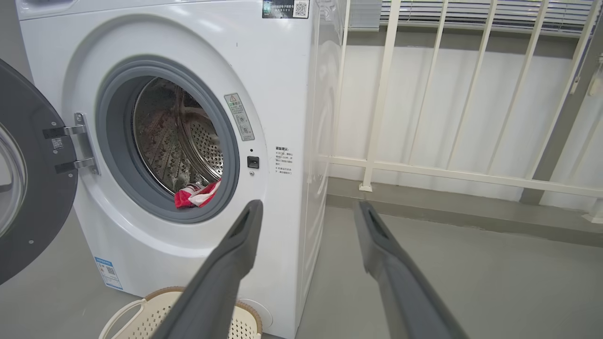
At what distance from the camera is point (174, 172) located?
792 millimetres

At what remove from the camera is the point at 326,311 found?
0.687 m

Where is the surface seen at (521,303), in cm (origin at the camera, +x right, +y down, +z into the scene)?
(73.8, 38.5, 73.5)

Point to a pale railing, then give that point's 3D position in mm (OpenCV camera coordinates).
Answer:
[424,94], at (616, -473, 1144)

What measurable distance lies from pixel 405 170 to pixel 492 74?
0.605 metres

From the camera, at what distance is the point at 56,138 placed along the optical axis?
0.456 m

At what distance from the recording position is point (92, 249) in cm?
63.6

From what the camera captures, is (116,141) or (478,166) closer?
(116,141)

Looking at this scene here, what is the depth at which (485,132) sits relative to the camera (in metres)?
1.176

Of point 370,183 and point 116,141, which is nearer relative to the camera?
point 116,141

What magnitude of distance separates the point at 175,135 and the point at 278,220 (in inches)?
24.57

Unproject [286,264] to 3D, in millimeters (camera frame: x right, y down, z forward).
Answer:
(-32, 160, 484)

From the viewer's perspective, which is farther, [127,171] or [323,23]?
[127,171]

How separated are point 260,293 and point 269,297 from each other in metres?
0.023

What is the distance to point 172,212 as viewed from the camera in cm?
53.8

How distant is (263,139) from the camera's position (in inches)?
16.11

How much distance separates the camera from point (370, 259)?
3.37 inches

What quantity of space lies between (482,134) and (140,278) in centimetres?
159.0
